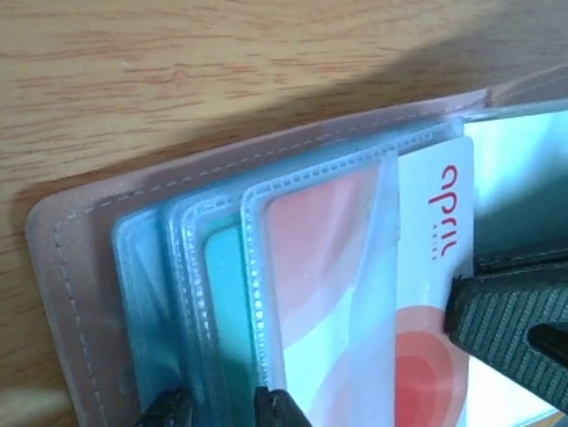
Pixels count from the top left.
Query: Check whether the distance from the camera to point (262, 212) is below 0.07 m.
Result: No.
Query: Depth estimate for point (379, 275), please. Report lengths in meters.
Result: About 0.114 m.
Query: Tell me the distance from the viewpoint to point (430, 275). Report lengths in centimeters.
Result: About 12.2 cm.
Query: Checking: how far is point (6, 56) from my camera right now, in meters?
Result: About 0.068 m.
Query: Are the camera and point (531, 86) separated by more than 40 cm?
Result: No.
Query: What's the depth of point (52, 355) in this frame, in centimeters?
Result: About 8.1 cm.
